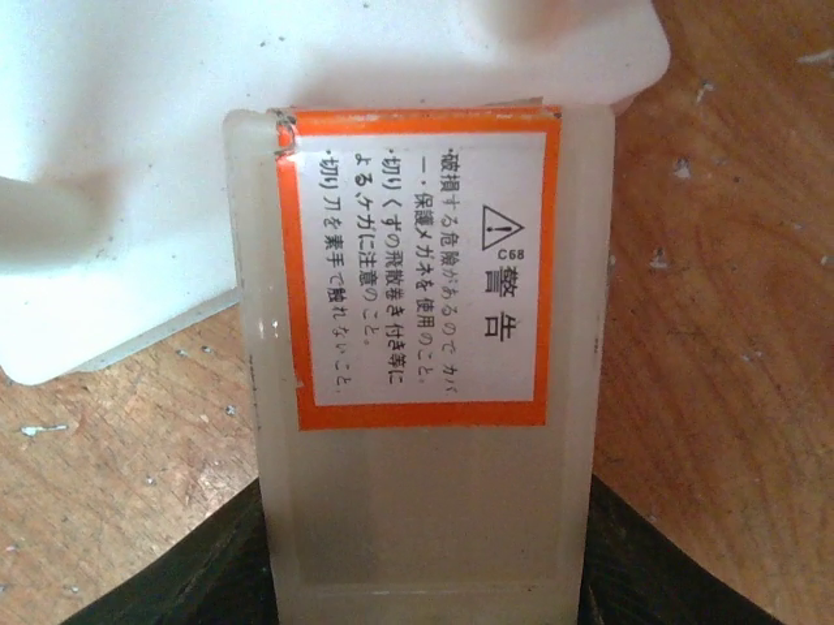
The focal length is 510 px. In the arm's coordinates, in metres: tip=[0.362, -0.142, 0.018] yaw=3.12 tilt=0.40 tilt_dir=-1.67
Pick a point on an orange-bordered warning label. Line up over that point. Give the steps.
Orange-bordered warning label: at (417, 268)
Where the gripper would land: (429, 497)
Error right in the image ~ -0.002 m
Error up in the image ~ 0.041 m
Image right, in the arm's axes = (cos(yaw), sin(yaw)) = (cos(3.12), sin(3.12)) = (-1.000, 0.022)
Image up, in the arm's axes = (-sin(yaw), cos(yaw)) = (-0.022, -1.000)
Move = error right * image right + error up * image up = -0.002 * (-1.000, 0.022) + 0.041 * (-0.022, -1.000) = (0.001, -0.041) m
Target = tip + move = (0.362, -0.142) + (0.001, -0.041) = (0.363, -0.183) m
Distance to move = sqrt(0.001**2 + (-0.041)**2) = 0.041 m
Lined up already (within 0.02 m)? 0.041 >= 0.02, so no
